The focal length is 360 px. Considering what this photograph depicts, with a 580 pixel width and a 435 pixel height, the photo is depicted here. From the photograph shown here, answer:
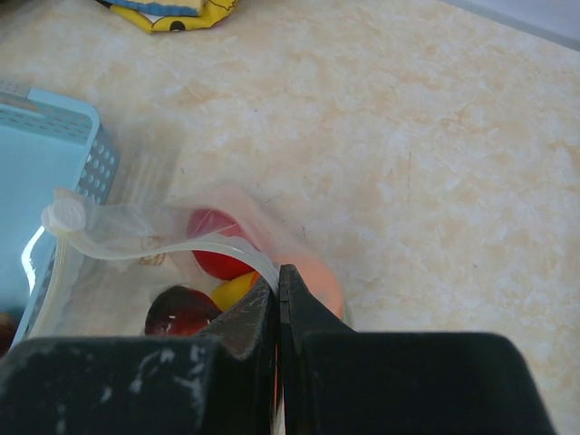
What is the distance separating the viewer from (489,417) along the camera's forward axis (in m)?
0.029

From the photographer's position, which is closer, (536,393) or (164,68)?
(536,393)

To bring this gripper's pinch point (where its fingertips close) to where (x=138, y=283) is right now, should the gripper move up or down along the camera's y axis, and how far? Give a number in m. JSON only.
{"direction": "down", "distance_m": 0.044}

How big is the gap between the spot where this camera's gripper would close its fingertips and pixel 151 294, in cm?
25.7

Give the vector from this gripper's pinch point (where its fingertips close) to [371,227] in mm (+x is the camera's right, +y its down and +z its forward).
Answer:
(96, -13, 255)

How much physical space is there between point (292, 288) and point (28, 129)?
394 mm

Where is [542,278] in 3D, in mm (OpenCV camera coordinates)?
(301, 69, 418)

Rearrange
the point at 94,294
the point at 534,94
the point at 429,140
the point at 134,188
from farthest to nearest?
the point at 534,94, the point at 429,140, the point at 134,188, the point at 94,294

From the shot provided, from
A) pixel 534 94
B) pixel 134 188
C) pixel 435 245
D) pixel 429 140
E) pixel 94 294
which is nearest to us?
pixel 94 294

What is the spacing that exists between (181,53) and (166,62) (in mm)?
22

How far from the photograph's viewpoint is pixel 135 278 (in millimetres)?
362

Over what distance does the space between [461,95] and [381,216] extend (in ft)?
0.658

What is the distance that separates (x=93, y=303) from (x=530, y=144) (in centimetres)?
54.8

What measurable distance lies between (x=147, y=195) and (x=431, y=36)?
1.362 feet

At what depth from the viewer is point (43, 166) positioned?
371 mm

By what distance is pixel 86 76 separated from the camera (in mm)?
399

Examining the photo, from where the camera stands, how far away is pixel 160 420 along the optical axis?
0.096ft

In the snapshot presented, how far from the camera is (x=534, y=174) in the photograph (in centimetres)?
44.5

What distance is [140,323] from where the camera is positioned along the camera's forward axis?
353 mm

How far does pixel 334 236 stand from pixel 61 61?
14.51 inches

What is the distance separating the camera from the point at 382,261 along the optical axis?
398 mm

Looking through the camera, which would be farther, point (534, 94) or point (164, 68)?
point (534, 94)

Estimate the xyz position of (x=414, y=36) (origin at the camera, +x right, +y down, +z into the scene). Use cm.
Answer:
(16.5, -24.3, 46.5)

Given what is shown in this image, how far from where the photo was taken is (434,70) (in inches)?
18.04

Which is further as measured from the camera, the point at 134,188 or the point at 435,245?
the point at 435,245

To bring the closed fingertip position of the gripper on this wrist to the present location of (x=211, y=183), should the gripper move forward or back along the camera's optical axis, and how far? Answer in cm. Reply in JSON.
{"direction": "forward", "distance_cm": 24.3}

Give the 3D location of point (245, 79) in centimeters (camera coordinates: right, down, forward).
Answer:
(-5.3, -16.8, 42.2)
